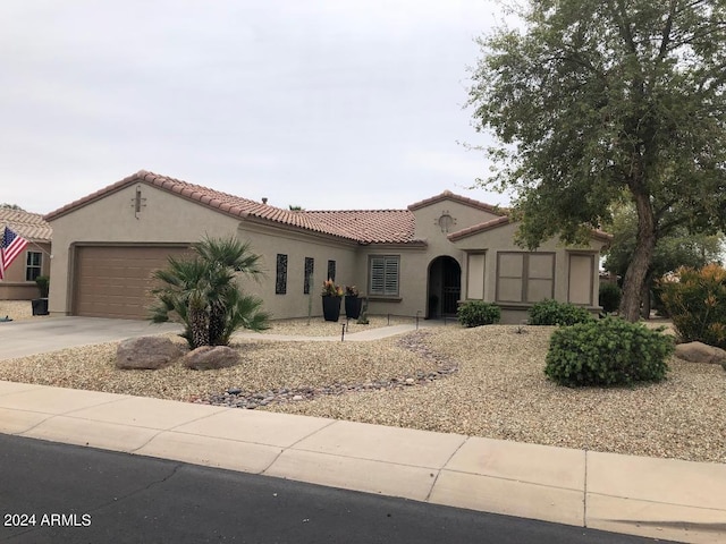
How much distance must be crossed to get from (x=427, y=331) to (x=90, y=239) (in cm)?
1093

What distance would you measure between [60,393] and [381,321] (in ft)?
43.3

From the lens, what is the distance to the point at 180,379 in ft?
30.3

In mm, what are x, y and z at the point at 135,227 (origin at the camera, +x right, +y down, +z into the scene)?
(-6889, -1357, 17906)

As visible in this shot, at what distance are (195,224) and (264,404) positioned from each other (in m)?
10.2

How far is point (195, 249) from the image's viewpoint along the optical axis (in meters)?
11.8

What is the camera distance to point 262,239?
57.2 feet

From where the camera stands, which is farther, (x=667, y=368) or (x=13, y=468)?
(x=667, y=368)

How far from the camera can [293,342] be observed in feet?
41.3

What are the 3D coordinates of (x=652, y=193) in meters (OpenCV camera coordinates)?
(5.66, -1.54, 11.54)

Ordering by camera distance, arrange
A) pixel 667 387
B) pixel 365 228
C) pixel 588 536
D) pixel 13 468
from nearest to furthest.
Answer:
pixel 588 536, pixel 13 468, pixel 667 387, pixel 365 228

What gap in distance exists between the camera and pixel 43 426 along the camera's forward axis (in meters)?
6.73

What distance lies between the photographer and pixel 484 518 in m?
4.51

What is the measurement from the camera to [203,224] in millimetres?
16859

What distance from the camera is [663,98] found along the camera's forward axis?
1010 centimetres

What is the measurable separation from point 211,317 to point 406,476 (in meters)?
6.82

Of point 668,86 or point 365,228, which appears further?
point 365,228

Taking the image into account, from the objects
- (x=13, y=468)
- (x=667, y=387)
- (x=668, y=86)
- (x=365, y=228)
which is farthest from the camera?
(x=365, y=228)

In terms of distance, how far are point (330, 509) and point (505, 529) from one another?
1322mm

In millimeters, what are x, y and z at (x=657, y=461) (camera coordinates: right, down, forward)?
(2809, 1813, 5641)

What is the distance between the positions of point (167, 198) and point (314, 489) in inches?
554

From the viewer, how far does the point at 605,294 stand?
26.6 m

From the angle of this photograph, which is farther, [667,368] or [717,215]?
[717,215]
